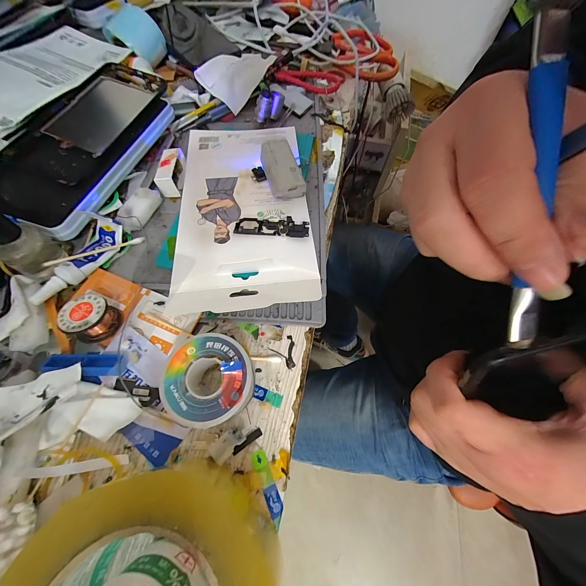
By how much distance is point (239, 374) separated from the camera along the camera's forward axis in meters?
0.156

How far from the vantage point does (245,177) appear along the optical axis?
257mm

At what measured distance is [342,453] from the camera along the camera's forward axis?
14.35 inches

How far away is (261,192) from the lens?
0.817 ft

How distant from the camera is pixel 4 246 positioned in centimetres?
18.1

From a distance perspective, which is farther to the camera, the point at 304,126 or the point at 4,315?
the point at 304,126

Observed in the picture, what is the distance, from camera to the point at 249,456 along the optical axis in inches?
6.41

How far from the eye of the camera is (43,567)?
0.108m

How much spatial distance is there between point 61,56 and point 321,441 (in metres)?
0.579

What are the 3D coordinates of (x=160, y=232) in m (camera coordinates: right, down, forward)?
(-0.124, -0.057, 0.239)

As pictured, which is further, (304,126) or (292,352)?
(304,126)

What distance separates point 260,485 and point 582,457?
17.7 cm

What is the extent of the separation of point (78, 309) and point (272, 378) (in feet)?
0.471

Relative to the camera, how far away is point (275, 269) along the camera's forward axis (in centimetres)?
20.9

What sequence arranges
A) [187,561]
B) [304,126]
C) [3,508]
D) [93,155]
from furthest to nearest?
1. [304,126]
2. [93,155]
3. [3,508]
4. [187,561]

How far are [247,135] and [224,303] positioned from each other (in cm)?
21.3

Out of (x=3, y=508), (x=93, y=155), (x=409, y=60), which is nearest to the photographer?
(x=3, y=508)

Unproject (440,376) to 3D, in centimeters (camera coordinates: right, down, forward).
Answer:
(9.2, 5.2, 15.8)

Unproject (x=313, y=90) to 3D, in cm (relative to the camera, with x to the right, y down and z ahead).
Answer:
(2.7, -27.0, 33.9)

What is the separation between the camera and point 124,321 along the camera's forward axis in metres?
0.196

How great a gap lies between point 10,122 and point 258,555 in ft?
1.287

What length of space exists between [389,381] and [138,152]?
0.425 metres

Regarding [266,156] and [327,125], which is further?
[327,125]
